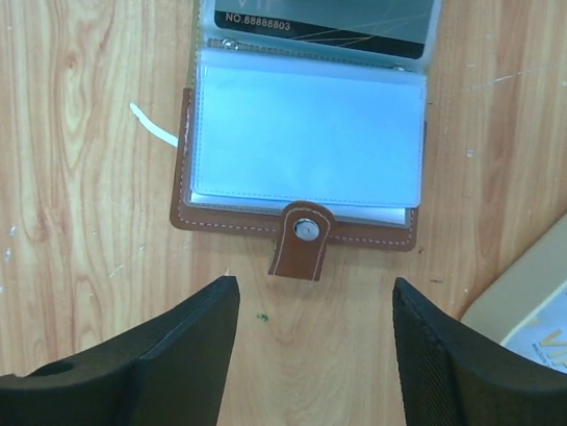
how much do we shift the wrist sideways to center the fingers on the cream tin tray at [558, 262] 107 millimeters to the right
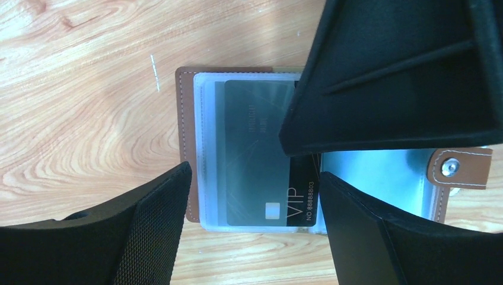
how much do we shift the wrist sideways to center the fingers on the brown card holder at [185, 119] 43 millimeters to the left
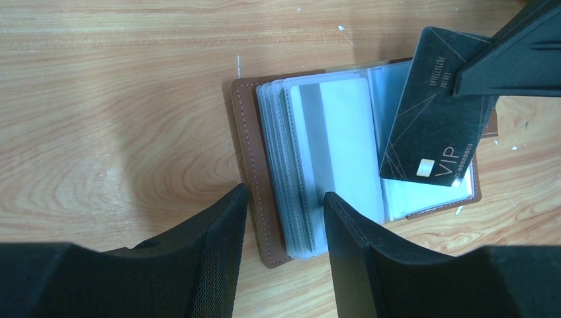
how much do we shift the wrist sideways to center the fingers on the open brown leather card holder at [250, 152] 18 millimeters to the left
